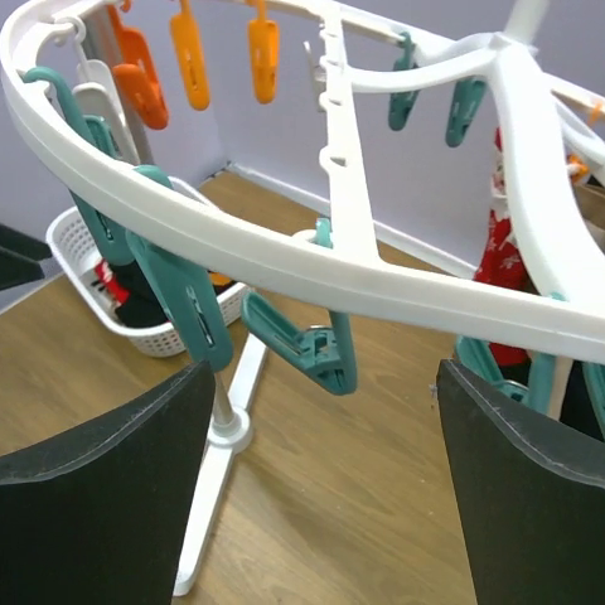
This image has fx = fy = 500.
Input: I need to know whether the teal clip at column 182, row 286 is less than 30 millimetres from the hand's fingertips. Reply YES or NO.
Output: NO.
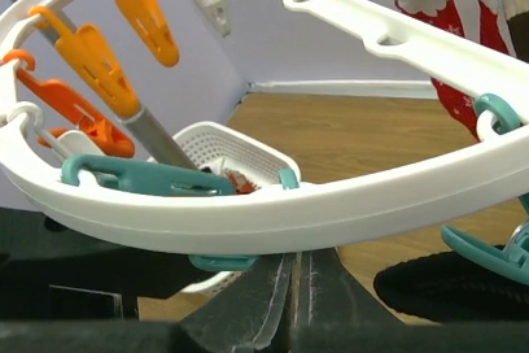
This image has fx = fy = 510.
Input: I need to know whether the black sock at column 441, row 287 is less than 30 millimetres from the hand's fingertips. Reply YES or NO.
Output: NO.
